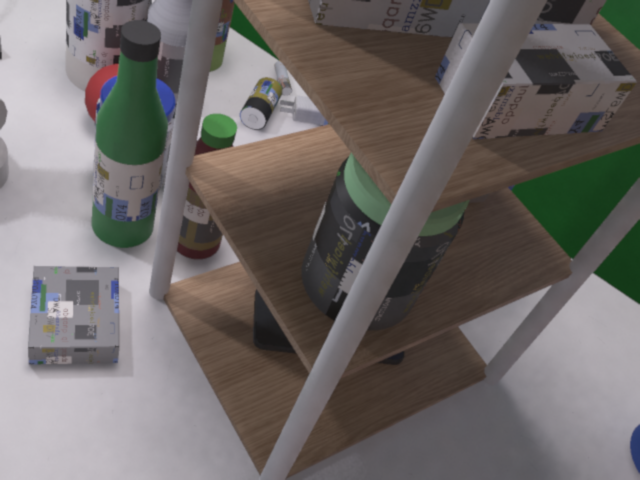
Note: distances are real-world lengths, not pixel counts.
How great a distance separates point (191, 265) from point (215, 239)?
1.41 inches

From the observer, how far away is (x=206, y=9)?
0.48m

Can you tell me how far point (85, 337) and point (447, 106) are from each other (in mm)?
433

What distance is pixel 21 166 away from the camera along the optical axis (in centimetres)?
77.9

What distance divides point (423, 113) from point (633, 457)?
480mm

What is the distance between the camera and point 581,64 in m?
0.43

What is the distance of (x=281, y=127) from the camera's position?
915 millimetres

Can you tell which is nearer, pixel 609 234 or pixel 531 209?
pixel 609 234

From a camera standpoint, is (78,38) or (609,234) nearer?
(609,234)

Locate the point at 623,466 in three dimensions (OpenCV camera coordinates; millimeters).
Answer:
(288, 215, 734)

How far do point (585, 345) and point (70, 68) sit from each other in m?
0.64

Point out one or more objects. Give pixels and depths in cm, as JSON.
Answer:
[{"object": "battery", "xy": [261, 103], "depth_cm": 88.3}, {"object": "plug", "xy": [303, 110], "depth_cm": 91.3}]

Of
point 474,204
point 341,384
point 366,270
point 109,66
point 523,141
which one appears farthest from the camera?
point 109,66

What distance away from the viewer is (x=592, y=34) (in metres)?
0.45

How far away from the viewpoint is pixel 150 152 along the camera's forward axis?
660 millimetres

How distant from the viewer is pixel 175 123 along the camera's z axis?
0.56 meters

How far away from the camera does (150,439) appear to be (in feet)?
2.08

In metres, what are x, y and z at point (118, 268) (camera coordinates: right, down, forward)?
(-0.182, 0.026, 0.699)
